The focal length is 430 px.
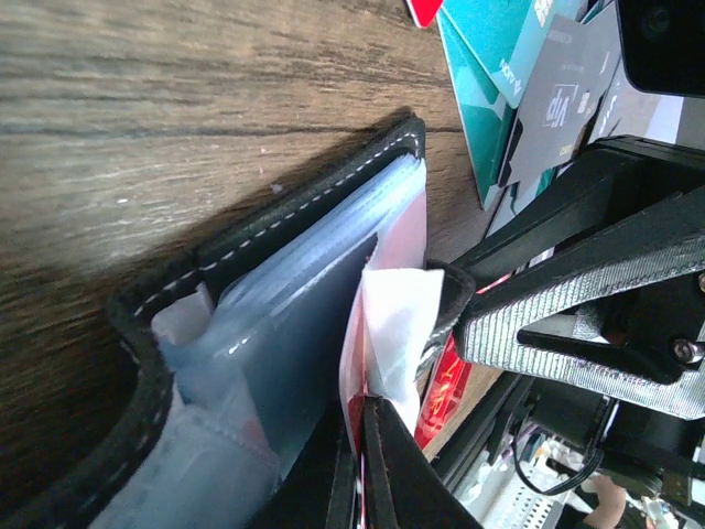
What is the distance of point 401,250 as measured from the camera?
96 mm

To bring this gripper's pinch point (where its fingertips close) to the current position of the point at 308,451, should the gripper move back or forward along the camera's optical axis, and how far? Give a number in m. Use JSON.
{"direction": "back", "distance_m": 0.026}

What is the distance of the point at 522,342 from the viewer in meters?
0.115

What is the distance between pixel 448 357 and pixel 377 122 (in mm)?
120

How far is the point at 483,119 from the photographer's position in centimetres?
12.2

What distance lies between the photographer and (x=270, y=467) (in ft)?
0.245

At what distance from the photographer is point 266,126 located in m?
0.063

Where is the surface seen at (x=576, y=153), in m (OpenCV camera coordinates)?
(0.121, -0.063, 0.237)

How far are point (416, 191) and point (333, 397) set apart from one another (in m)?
0.048

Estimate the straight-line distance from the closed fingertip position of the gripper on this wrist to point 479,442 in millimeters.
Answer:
285

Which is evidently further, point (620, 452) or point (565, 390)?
point (565, 390)

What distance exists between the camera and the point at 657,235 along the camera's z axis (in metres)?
0.102

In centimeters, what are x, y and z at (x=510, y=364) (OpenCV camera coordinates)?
(4.1, 2.6, 11.6)

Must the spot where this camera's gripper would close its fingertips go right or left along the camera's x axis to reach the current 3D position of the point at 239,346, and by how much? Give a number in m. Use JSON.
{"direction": "left", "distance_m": 0.017}

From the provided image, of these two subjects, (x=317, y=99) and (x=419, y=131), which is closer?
(x=317, y=99)

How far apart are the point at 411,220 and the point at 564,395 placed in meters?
0.390

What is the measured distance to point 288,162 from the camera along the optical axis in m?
0.069

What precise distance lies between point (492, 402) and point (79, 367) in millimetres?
340

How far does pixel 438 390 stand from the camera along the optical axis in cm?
18.4

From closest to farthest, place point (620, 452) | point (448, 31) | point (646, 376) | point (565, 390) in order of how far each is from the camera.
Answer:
1. point (448, 31)
2. point (646, 376)
3. point (620, 452)
4. point (565, 390)

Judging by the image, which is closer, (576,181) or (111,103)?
(111,103)

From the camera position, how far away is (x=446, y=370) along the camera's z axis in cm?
18.3

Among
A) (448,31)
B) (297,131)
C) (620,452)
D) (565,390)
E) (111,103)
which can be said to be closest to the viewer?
(111,103)

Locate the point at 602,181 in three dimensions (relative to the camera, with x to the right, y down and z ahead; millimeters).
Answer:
(74, -26, 130)

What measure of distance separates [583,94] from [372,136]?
14.7 cm

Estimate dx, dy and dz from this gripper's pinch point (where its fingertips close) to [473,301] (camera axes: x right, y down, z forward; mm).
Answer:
(29, -26, 17)

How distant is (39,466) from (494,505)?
2.465ft
